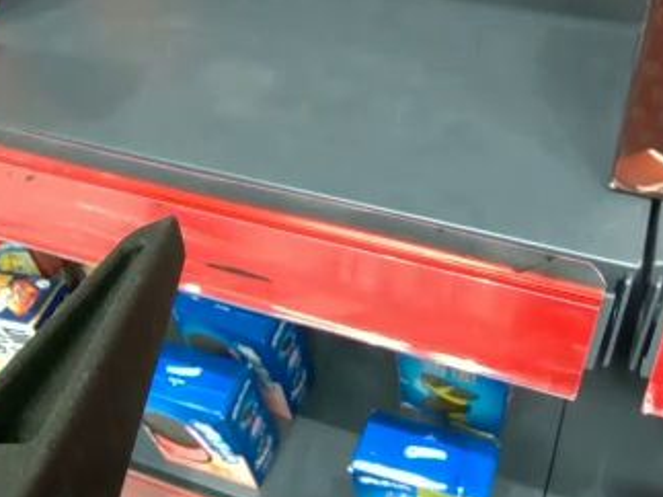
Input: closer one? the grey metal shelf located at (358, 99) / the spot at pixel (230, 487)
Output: That would be the grey metal shelf located at (358, 99).
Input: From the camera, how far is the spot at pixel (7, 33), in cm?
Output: Somewhere near 32.5 centimeters.
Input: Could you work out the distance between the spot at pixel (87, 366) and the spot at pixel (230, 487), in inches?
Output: Roughly 20.4 inches.
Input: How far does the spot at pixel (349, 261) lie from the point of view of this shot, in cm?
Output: The depth is 22.5 centimeters.
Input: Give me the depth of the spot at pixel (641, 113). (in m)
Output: Roughly 0.189 meters from the viewpoint.
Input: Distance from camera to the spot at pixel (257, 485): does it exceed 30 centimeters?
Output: yes
